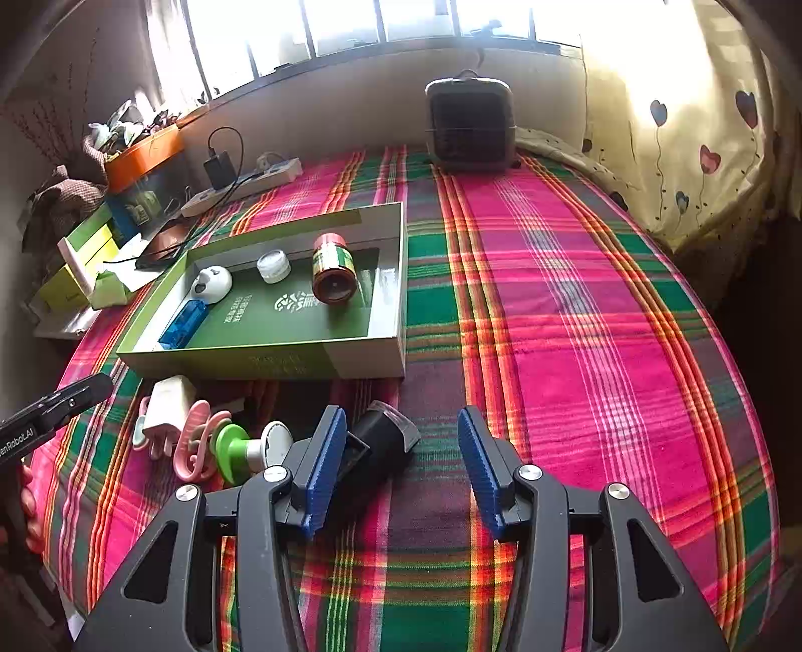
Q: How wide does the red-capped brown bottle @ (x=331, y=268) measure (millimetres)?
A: 30 mm
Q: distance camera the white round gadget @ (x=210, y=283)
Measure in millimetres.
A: 243 mm
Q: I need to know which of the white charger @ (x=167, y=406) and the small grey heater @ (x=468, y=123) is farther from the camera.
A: the small grey heater
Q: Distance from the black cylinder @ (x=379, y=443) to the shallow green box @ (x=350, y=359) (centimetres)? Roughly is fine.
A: 5 cm
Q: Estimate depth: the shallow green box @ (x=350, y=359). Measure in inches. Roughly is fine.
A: 6 in
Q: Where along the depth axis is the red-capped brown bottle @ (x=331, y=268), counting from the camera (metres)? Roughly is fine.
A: 0.20 m
